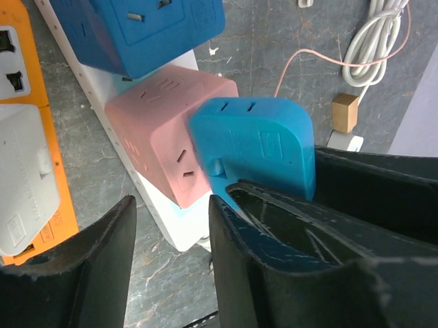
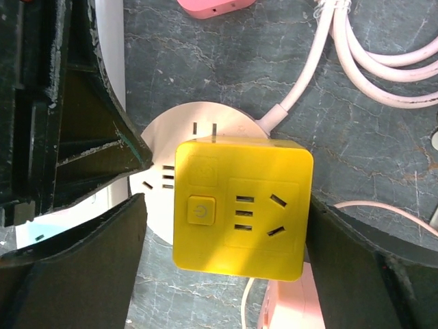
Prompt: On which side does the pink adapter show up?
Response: right

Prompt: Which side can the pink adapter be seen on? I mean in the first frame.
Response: left

